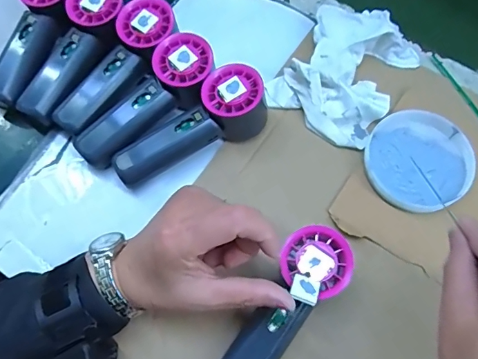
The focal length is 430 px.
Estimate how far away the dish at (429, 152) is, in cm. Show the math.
Opposite edges: (363, 161), (476, 161)
Physical size ~ 10.9 cm
Size in pixels = 476 - 363 = 113 px
Distance = focal length * physical size / size in pixels = 430 * 10.9 / 113 = 41.5 cm
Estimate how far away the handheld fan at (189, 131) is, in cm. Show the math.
Opposite edges: (112, 161), (265, 101)
Physical size ~ 15.5 cm
Size in pixels = sqrt((265 - 112)**2 + (161 - 101)**2) = 164 px
Distance = focal length * physical size / size in pixels = 430 * 15.5 / 164 = 40.6 cm
